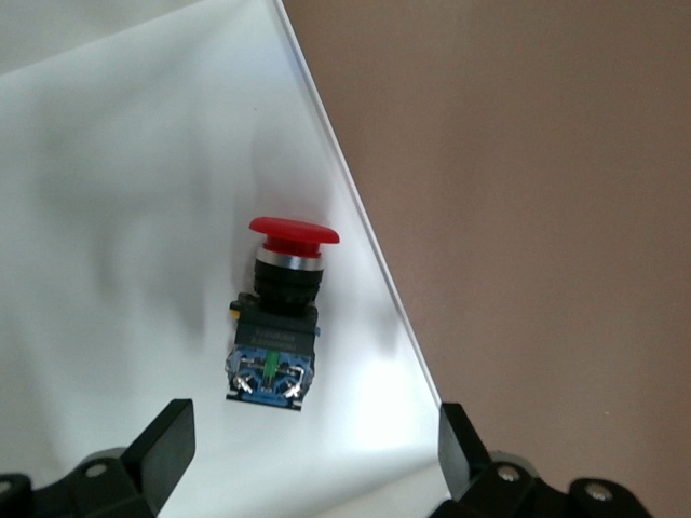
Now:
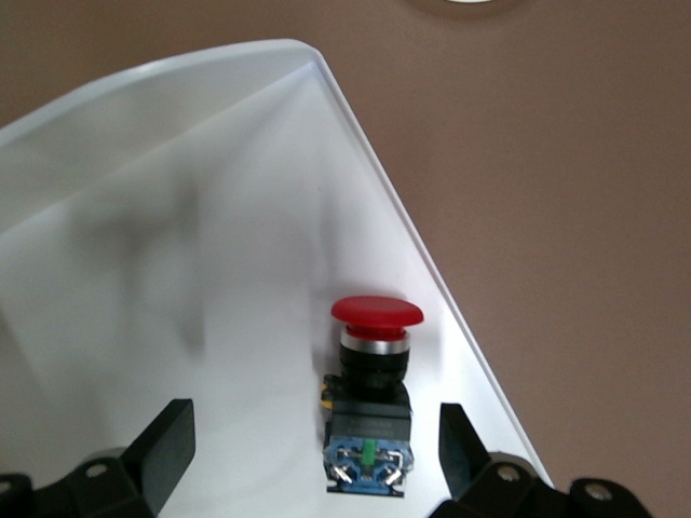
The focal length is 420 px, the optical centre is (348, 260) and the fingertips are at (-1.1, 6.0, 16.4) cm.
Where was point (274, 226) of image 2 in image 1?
[204, 138]
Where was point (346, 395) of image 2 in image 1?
[255, 308]
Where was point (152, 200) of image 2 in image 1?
[84, 91]
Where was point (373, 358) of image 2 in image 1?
[285, 272]
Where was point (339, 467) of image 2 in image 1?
[242, 377]
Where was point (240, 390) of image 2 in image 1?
[155, 298]
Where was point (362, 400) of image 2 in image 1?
[269, 313]
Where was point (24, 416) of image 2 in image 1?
out of view
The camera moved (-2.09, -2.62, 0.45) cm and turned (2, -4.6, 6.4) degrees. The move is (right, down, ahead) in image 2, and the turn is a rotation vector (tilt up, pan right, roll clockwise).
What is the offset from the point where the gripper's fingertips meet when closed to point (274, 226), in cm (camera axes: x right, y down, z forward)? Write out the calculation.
Match in image 1: (204, 138)
Lens distortion: small
Without the rotation = (204, 138) rotated by (-2, 4.6, -6.4) degrees = (230, 171)
Parallax in y = 171 - 226 = -55 px
Pixels from centre = 171 - 260 = -89 px
Depth = (focal length * move down - pixels from centre * move ahead) / parallax = (420 * (-2.62) - (-89) * 0.45) / (-55) = (-1100.4 - (-40.05)) / (-55) = -1060.35 / (-55) = 19.3 cm
Right of the camera = (x - centre x) * depth / focal length = (274 - 348) * 19.3 / 420 = -3.4 cm
Down from the camera = (y - centre y) * depth / focal length = (226 - 260) * 19.3 / 420 = -1.6 cm
Offset = (right, down, depth) - fingertips = (-3.4, -1.6, 19.3) - (-1.1, 6.0, 16.4) = (-2.3, -7.6, 2.9) cm
Would the fingertips close on that exact spot? no
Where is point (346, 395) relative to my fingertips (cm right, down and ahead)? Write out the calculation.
Match in image 1: (255, 308)
Lens distortion: small
Without the rotation = (255, 308) rotated by (-2, 4.6, -6.4) degrees = (296, 330)
Parallax in y = 330 - 395 = -65 px
Pixels from centre = 330 - 260 = 70 px
Depth = (focal length * move down - pixels from centre * move ahead) / parallax = (420 * (-2.62) - 70 * 0.45) / (-65) = (-1100.4 - 31.5) / (-65) = -1131.9 / (-65) = 17.4 cm
Right of the camera = (x - centre x) * depth / focal length = (346 - 348) * 17.4 / 420 = -0.1 cm
Down from the camera = (y - centre y) * depth / focal length = (395 - 260) * 17.4 / 420 = 5.6 cm
Offset = (right, down, depth) - fingertips = (-0.1, 5.6, 17.4) - (-1.1, 6.0, 16.4) = (1.0, -0.4, 1.0) cm
Would the fingertips close on that exact spot? maybe
